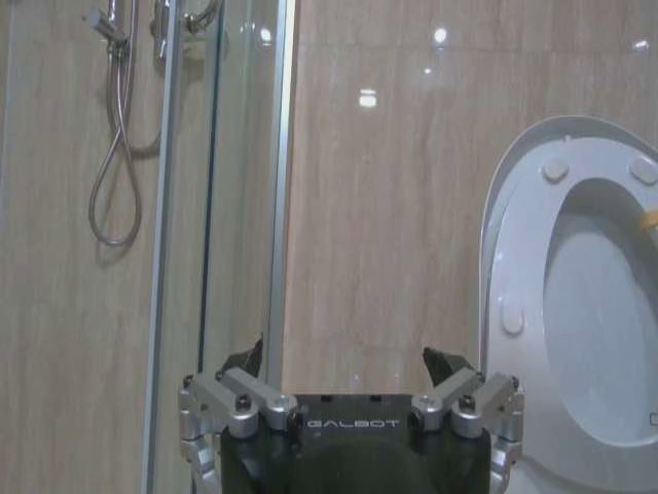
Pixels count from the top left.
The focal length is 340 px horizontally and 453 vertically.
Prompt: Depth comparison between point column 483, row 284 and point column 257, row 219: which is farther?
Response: Point column 257, row 219.

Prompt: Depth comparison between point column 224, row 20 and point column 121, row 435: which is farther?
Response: Point column 121, row 435.

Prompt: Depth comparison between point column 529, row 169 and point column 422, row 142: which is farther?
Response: Point column 422, row 142.

